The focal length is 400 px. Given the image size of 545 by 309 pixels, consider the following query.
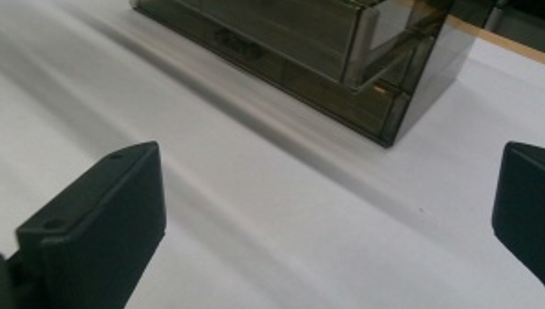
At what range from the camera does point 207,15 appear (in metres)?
0.166

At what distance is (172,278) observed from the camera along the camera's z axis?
0.153m

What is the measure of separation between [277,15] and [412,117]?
126 millimetres

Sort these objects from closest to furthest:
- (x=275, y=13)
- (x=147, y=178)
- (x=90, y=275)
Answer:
(x=90, y=275) → (x=147, y=178) → (x=275, y=13)

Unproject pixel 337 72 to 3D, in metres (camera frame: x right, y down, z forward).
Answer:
(0.023, -0.029, 0.138)

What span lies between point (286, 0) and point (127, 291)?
0.104 m

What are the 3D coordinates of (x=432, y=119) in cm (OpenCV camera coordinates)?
(10.8, -2.3, 26.1)

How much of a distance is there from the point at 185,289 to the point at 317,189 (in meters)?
0.079

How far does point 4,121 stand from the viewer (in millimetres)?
203

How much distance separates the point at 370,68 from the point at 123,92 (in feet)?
0.509

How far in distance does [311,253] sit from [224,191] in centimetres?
5.0

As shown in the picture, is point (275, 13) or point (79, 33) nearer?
point (275, 13)

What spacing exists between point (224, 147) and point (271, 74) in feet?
0.234

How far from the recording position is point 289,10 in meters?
0.138

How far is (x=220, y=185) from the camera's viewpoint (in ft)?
0.626

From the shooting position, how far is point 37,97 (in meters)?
0.221

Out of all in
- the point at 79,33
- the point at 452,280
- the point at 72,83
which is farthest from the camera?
the point at 79,33

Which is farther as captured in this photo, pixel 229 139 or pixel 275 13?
pixel 229 139

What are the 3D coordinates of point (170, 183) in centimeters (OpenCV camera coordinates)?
(-4.7, 1.3, 18.7)

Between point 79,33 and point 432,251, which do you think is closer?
point 432,251

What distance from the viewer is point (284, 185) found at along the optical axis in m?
0.196

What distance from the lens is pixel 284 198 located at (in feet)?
0.624

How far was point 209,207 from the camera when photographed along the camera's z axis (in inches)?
7.08
